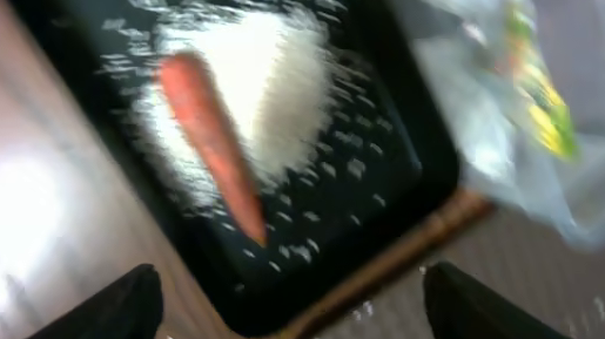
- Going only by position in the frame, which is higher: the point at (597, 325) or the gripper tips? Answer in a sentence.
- The gripper tips are higher in the frame.
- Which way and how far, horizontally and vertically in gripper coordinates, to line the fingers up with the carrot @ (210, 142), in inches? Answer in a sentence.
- Move 1.9 inches to the left and 1.0 inches down.
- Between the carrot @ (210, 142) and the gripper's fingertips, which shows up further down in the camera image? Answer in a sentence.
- In the camera image, the gripper's fingertips appear further down.
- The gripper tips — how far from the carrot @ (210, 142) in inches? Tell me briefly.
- Approximately 5.8 inches.
